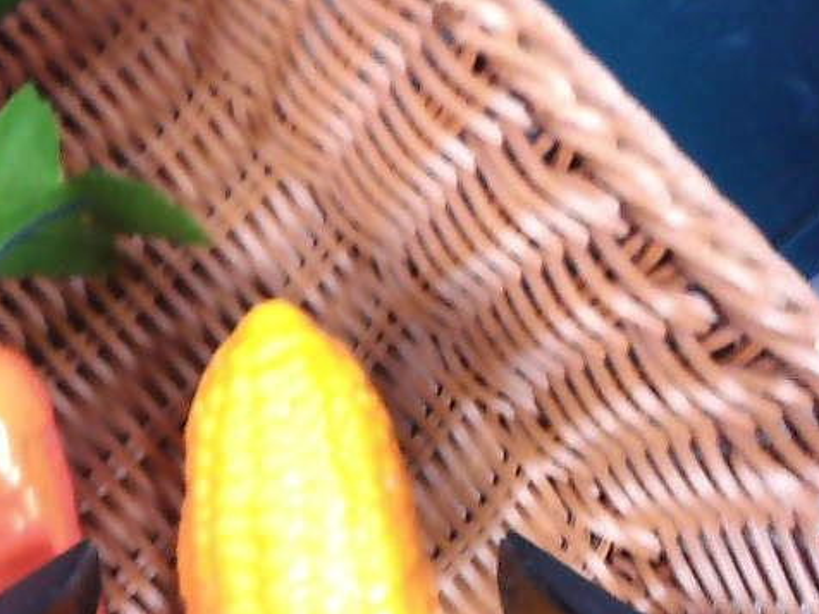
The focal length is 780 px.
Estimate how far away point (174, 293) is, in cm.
17.3
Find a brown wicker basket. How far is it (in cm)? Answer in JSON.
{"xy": [563, 301], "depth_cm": 14.7}
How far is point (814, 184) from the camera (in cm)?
19.0
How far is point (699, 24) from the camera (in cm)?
19.2
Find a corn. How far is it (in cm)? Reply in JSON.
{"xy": [314, 577], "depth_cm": 12.7}
